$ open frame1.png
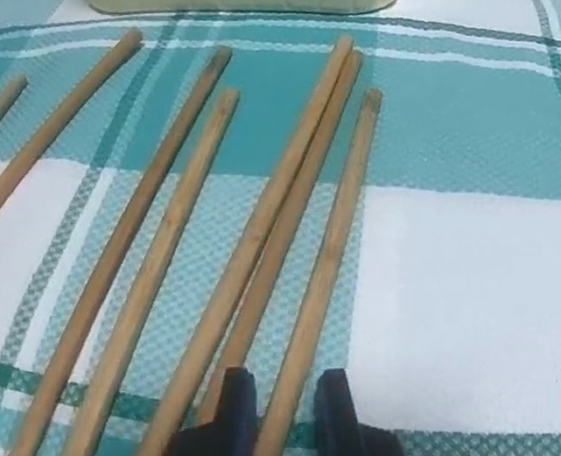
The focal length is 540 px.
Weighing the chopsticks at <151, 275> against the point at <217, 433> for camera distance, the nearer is the point at <217, 433>.
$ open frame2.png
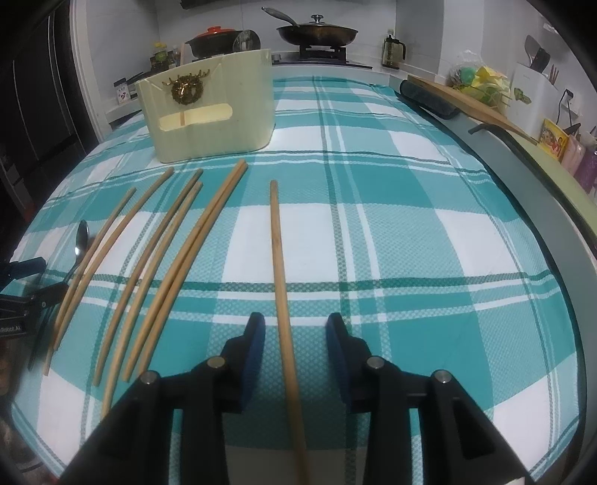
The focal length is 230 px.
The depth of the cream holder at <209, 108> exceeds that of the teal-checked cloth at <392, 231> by 1.3 inches.
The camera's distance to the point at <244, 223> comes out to 7.0 inches.
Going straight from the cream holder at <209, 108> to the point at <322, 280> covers 8.6 inches.
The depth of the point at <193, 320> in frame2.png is 5.1 inches.
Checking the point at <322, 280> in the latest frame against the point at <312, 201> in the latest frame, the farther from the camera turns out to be the point at <312, 201> in the latest frame.
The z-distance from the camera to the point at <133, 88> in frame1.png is 8.0 inches.
